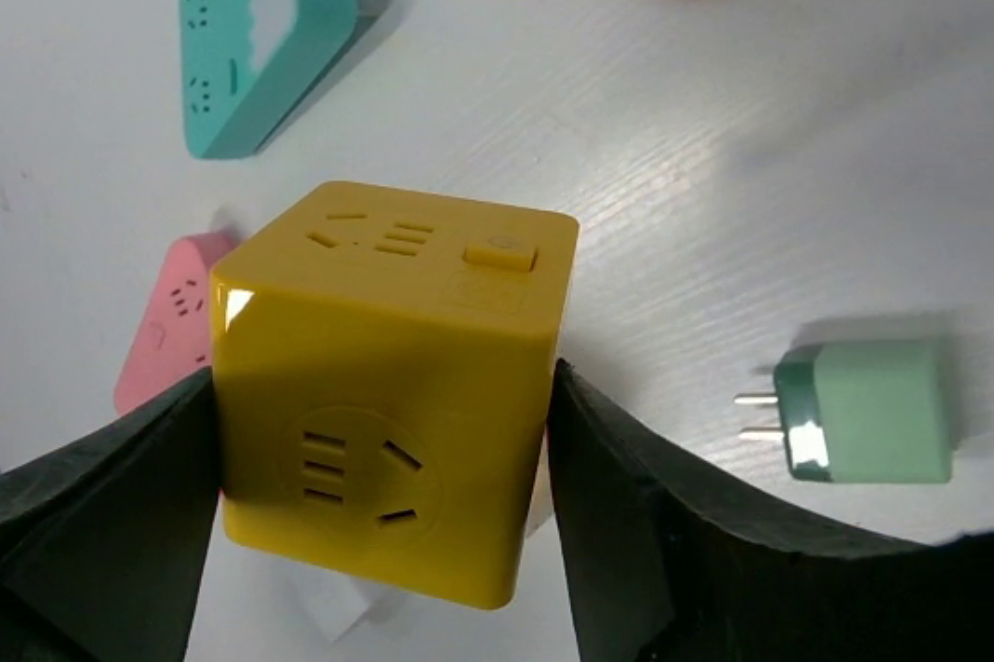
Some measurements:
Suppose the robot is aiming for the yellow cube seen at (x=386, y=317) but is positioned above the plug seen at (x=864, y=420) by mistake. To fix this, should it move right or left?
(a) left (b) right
(a) left
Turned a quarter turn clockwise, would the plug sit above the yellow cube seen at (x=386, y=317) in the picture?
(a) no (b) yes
(a) no
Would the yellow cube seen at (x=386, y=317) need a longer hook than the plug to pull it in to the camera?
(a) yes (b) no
(b) no
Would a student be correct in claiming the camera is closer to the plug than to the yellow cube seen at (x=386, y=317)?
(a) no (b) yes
(a) no
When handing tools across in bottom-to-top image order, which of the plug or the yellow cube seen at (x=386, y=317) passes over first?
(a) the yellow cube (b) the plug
(b) the plug
